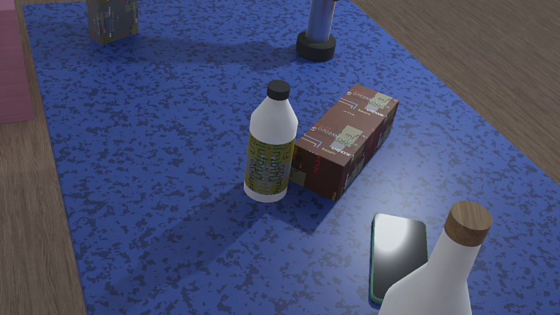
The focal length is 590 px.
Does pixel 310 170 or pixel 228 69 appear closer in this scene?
pixel 310 170

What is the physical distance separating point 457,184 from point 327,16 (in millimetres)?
427

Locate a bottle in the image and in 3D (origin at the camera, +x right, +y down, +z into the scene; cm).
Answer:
(270,145), at (-1.2, -1.6, 78.3)

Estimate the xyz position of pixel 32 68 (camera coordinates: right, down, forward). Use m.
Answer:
(-1.088, -0.392, 2.586)

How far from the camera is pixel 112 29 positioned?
1.141 m

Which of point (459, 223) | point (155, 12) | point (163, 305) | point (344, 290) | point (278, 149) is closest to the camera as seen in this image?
point (459, 223)

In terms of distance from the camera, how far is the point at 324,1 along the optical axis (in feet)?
3.695

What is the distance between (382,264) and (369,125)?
236 millimetres

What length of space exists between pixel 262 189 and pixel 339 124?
0.167 metres

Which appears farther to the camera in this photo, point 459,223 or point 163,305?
point 163,305

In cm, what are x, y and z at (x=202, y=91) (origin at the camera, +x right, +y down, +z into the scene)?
(-13.9, -11.9, 105.6)

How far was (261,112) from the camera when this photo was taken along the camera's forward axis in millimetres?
775

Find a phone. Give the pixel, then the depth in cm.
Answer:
(395, 251), 79.0 cm

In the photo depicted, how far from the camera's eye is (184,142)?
3.065 feet

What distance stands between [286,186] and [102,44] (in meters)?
0.525

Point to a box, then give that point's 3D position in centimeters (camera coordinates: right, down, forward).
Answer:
[342, 142], at (9.3, -2.3, 86.8)

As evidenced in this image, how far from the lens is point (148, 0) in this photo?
4.339 feet

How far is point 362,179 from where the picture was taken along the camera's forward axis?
0.915 metres

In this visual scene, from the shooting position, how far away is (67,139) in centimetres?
90.7

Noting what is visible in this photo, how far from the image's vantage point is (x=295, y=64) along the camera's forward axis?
46.24 inches
